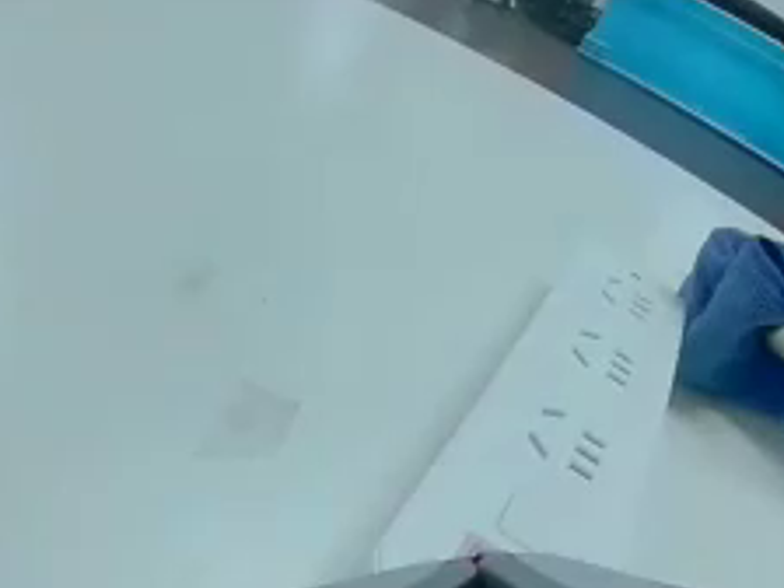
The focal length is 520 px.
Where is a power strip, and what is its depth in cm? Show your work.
Location: (554, 418)
Opposite edges: (476, 395), (638, 505)
Size in pixels = √((638 - 476)² + (505 - 395)²) = 196 px
Actual size ≈ 5.7 cm
Depth = focal length × actual size / size in pixels = 520 × 5.7 / 196 = 15.1 cm
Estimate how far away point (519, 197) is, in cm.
30.5
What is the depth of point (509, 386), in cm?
15.8
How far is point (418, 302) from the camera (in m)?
0.208
